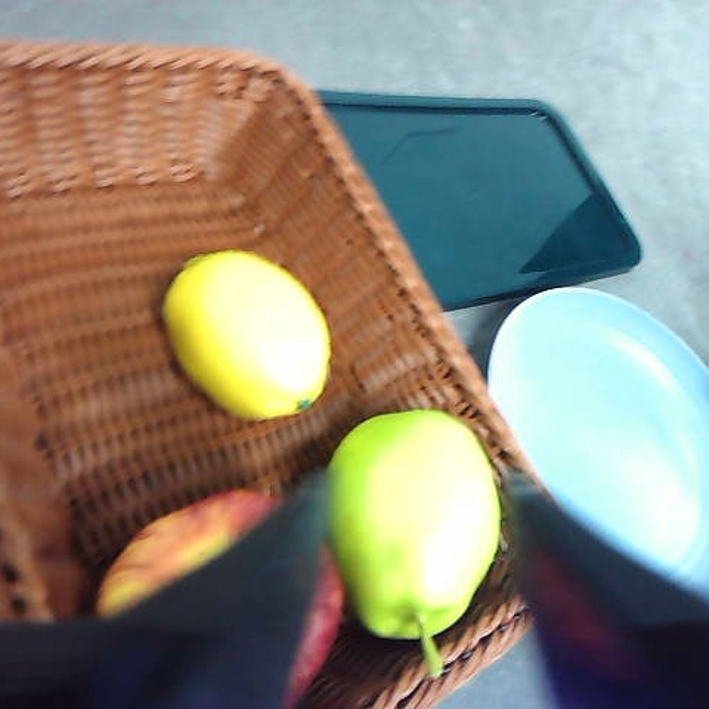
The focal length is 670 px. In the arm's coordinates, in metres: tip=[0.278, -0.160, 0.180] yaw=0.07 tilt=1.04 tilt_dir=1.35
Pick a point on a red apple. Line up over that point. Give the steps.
Red apple: at (179, 545)
Going straight down, the gripper lands at: (230, 655)
Error right in the picture ≈ -0.033 m
Error up in the picture ≈ 0.013 m
Picture right, in the arm's axes = (cos(yaw), sin(yaw)) = (cos(0.07), sin(0.07)) = (0.998, 0.070)
Picture up, in the arm's axes = (-sin(yaw), cos(yaw)) = (-0.070, 0.998)
Move = error right × picture right + error up × picture up = -0.033 × (0.998, 0.070) + 0.013 × (-0.070, 0.998) = (-0.034, 0.011) m
Target = tip + move = (0.278, -0.160) + (-0.034, 0.011) = (0.244, -0.149) m
Length of the move = √((-0.034)² + 0.011²) = 0.036 m
Lined up before moving (within 0.02 m)? 0.036 ≥ 0.02, so no
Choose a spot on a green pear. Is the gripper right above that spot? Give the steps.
Green pear: at (411, 517)
Going straight down, the gripper lands at: (230, 655)
Error right in the picture ≈ 0.043 m
Error up in the picture ≈ 0.035 m
Picture right, in the arm's axes = (cos(yaw), sin(yaw)) = (cos(0.07), sin(0.07)) = (0.998, 0.070)
Picture up, in the arm's axes = (-sin(yaw), cos(yaw)) = (-0.070, 0.998)
Move = error right × picture right + error up × picture up = 0.043 × (0.998, 0.070) + 0.035 × (-0.070, 0.998) = (0.040, 0.038) m
Target = tip + move = (0.278, -0.160) + (0.040, 0.038) = (0.318, -0.122) m
Length of the move = √(0.040² + 0.038²) = 0.055 m
Lined up (within 0.02 m)? 0.055 ≥ 0.02, so no
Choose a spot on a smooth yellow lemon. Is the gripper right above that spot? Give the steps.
Smooth yellow lemon: at (247, 334)
Going straight down, the gripper lands at: (230, 655)
Error right in the picture ≈ -0.024 m (measured parallel to the ground, though from here the point appears right of the landing spot)
Error up in the picture ≈ 0.102 m
Picture right, in the arm's axes = (cos(yaw), sin(yaw)) = (cos(0.07), sin(0.07)) = (0.998, 0.070)
Picture up, in the arm's axes = (-sin(yaw), cos(yaw)) = (-0.070, 0.998)
Move = error right × picture right + error up × picture up = -0.024 × (0.998, 0.070) + 0.102 × (-0.070, 0.998) = (-0.031, 0.100) m
Target = tip + move = (0.278, -0.160) + (-0.031, 0.100) = (0.247, -0.060) m
Length of the move = √((-0.031)² + 0.100²) = 0.105 m
Lined up (within 0.02 m)? 0.105 ≥ 0.02, so no
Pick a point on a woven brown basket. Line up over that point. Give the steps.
Woven brown basket: at (70, 164)
Going straight down, the gripper lands at: (230, 655)
Error right in the picture ≈ -0.111 m
Error up in the picture ≈ 0.196 m
Picture right, in the arm's axes = (cos(yaw), sin(yaw)) = (cos(0.07), sin(0.07)) = (0.998, 0.070)
Picture up, in the arm's axes = (-sin(yaw), cos(yaw)) = (-0.070, 0.998)
Move = error right × picture right + error up × picture up = -0.111 × (0.998, 0.070) + 0.196 × (-0.070, 0.998) = (-0.124, 0.188) m
Target = tip + move = (0.278, -0.160) + (-0.124, 0.188) = (0.154, 0.028) m
Length of the move = √((-0.124)² + 0.188²) = 0.225 m
Lined up before moving (within 0.02 m)? 0.225 ≥ 0.02, so no
